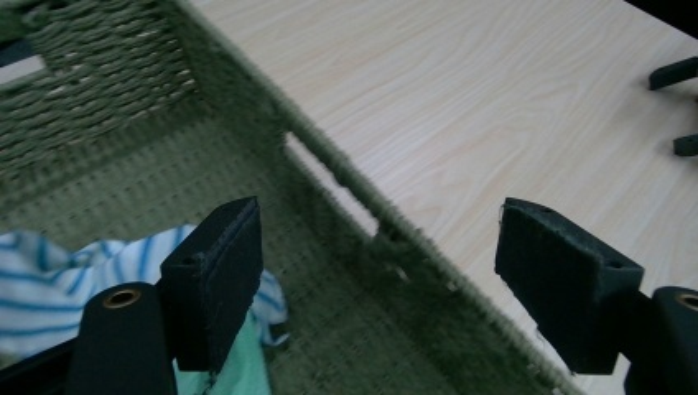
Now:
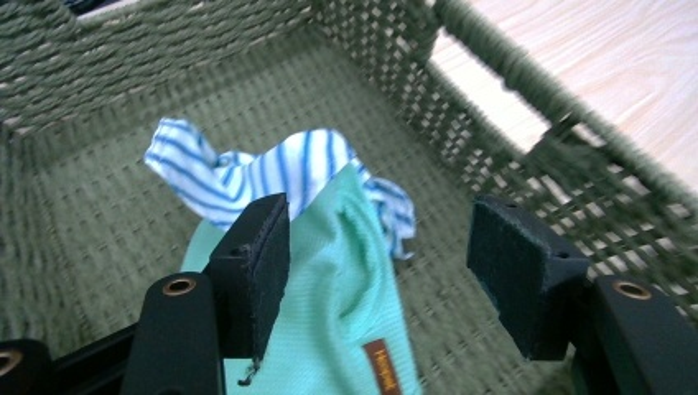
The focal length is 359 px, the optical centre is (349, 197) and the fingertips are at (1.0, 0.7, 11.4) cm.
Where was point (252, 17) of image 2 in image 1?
[127, 94]
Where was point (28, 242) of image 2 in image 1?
out of view
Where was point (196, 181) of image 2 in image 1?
[17, 306]
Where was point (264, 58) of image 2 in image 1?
[145, 132]
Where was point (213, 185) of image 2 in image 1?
[47, 301]
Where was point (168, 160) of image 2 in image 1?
out of view
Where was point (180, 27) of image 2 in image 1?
[39, 111]
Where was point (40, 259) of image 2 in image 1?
out of view
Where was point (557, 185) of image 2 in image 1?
[402, 269]
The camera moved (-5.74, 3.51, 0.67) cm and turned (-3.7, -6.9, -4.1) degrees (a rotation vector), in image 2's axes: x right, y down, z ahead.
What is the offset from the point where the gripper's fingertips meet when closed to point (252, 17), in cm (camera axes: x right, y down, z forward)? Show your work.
In image 1: (127, 94)
Lens distortion: small
Without the rotation = (127, 94) rotated by (3.7, 6.9, 4.1) degrees = (187, 62)
Shift in x = 187 - 252 = -65 px
Pixels from centre = 187 - 349 = -162 px
Depth = (focal length · move right - pixels from centre · move ahead) / shift = (359 · (-5.74) - (-162) · 0.67) / (-65) = (-2060.66 - (-108.54)) / (-65) = -1952.12 / (-65) = 30.0 cm
Right of the camera ≈ -8.1 cm
Down from the camera ≈ -15.2 cm
Offset = (right, down, depth) - fingertips = (-8.1, -15.2, 30.0) - (1.0, 0.7, 11.4) = (-9.1, -15.9, 18.6) cm
Between the fingers? no
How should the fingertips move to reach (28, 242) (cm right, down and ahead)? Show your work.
In image 1: out of view, so can't triangulate
Estimated depth ≈ 20.9 cm
Right of the camera ≈ -18.9 cm
Down from the camera ≈ 2.7 cm
Offset = (right, down, depth) - fingertips = (-18.9, 2.7, 20.9) - (1.0, 0.7, 11.4) = (-19.9, 2.0, 9.5) cm
Between the fingers? no
